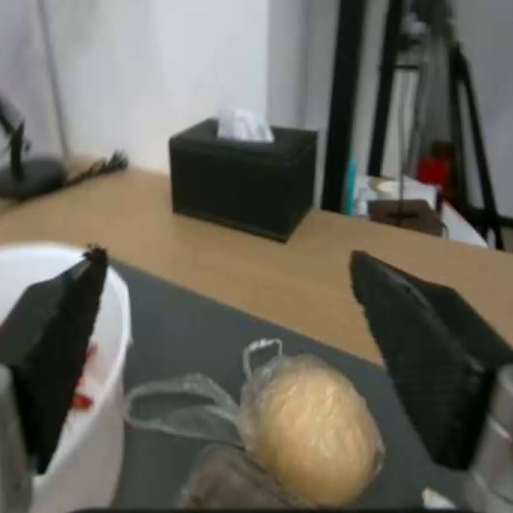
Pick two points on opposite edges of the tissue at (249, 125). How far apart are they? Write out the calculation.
Physical size ≈ 8.0 cm
Edges: (218, 122), (269, 127)
Apparent size = sqrt((269 - 218)^2 + (127 - 122)^2) = 51 px
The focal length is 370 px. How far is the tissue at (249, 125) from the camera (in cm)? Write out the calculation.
Distance = focal length * physical size / apparent size = 370 * 8.0 / 51 = 58.0 cm
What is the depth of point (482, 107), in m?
2.183
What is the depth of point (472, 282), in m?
0.422
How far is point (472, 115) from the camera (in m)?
1.710
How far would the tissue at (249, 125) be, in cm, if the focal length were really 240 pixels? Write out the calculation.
Distance = focal length * physical size / apparent size = 240 * 8.0 / 51 = 37.6 cm
